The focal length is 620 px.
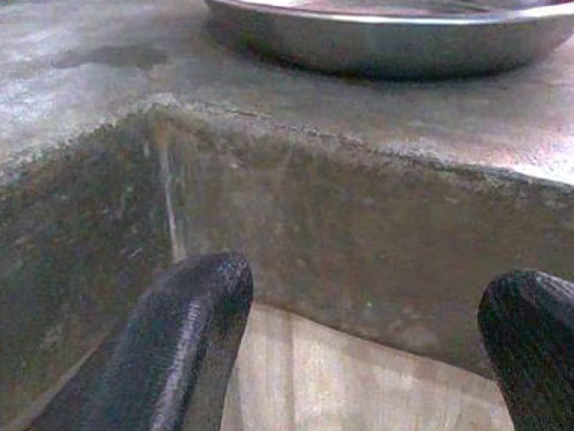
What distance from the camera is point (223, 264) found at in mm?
97

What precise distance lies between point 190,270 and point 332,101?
13.4 cm

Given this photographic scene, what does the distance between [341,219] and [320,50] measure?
0.224ft

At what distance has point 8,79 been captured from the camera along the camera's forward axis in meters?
0.244

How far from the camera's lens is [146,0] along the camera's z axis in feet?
1.172

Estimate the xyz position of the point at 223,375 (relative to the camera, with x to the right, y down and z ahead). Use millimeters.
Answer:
(-9, 23, 87)

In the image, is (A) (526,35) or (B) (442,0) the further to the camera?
(B) (442,0)

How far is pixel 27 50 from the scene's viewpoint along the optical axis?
10.88 inches

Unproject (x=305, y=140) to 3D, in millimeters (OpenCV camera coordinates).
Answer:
(6, -24, 194)

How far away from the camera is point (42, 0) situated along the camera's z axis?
14.41 inches

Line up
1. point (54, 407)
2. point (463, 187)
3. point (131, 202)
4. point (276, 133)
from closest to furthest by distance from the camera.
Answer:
point (54, 407) < point (463, 187) < point (276, 133) < point (131, 202)

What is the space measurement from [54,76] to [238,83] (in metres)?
0.073

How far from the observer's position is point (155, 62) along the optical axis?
0.844 ft

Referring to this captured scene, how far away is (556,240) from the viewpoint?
16.5cm

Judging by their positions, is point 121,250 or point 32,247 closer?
point 32,247

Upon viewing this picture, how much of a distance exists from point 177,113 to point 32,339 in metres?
0.087

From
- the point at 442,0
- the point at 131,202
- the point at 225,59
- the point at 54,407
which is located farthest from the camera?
the point at 442,0

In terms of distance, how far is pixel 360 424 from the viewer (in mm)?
271

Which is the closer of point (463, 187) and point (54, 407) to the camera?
point (54, 407)

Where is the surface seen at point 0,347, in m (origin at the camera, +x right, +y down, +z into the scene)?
(-0.085, 0.039, 0.188)

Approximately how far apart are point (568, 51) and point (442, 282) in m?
0.135

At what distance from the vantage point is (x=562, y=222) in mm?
162

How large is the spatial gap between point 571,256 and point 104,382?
0.139m
